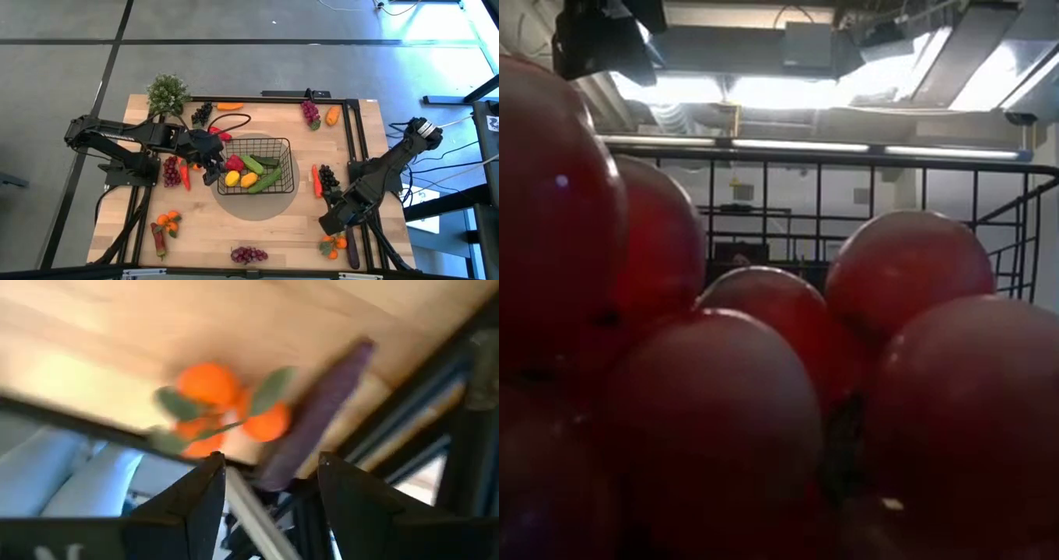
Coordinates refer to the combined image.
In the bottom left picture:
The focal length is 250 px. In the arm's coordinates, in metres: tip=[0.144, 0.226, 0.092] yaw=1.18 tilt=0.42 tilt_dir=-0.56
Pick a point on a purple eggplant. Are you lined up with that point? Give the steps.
Purple eggplant: at (315, 420)
Going straight down, the gripper lands at: (275, 346)
Offset right in the picture ≈ 0.034 m
Offset up in the picture ≈ -0.043 m
Picture right, in the arm's axes = (cos(yaw), sin(yaw)) = (cos(1.18), sin(1.18)) = (0.381, 0.925)
Picture up, in the arm's axes = (-sin(yaw), cos(yaw)) = (-0.925, 0.381)
Move = offset right · picture right + offset up · picture up = 0.034 · (0.381, 0.925) + (-0.043) · (-0.925, 0.381) = (0.053, 0.015) m
Target = tip + move = (0.144, 0.226) + (0.053, 0.015) = (0.197, 0.241) m
Length of the move = √(0.053² + 0.015²) = 0.055 m
Lined up (within 0.02 m)? 0.055 ≥ 0.02, so no
